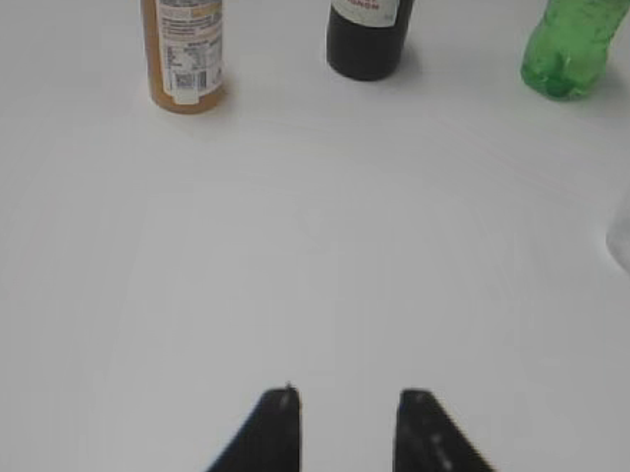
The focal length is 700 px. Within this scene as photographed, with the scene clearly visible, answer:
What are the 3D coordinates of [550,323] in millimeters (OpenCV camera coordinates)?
(134, 50, 397)

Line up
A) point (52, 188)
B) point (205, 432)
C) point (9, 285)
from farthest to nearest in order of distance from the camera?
point (52, 188) > point (9, 285) > point (205, 432)

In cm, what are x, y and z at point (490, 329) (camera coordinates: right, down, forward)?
(9.8, 5.2, 39.0)

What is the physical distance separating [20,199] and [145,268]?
89 mm

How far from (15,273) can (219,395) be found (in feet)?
0.43

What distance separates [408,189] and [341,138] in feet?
0.21

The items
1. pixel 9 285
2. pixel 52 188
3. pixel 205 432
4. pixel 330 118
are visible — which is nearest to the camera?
pixel 205 432

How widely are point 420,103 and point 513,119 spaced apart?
70mm

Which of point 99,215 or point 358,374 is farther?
point 99,215

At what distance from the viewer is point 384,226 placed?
43.3 centimetres

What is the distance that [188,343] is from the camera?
1.196 feet

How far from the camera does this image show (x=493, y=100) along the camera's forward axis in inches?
20.95

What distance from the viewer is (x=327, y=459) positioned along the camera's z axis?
33.1 cm

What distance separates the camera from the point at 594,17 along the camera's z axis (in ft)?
1.63

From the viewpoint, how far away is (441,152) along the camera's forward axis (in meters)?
0.49

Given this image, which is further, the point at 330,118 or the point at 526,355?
the point at 330,118

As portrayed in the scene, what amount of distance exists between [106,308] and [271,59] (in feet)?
0.81

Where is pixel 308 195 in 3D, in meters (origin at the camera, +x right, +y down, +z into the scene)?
(-0.004, -0.026, 0.445)

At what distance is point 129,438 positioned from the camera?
0.33 metres

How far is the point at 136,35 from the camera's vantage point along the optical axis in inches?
21.04

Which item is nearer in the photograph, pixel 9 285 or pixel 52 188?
pixel 9 285

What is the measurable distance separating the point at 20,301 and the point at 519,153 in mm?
333

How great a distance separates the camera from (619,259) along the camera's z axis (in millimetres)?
436
